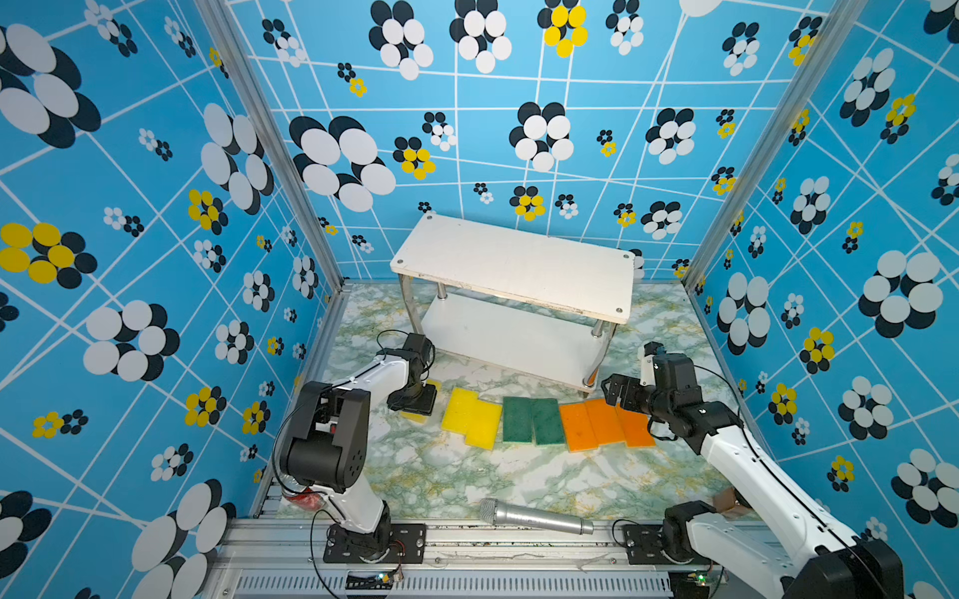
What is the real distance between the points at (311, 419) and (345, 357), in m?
0.583
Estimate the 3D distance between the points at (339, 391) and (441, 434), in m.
0.442
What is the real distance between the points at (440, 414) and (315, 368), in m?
0.399
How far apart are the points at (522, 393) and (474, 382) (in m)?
0.130
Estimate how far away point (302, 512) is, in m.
0.796
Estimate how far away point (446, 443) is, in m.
0.886
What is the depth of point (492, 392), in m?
0.990
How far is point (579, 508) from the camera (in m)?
0.800
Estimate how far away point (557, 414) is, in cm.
91.5
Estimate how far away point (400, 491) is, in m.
0.823
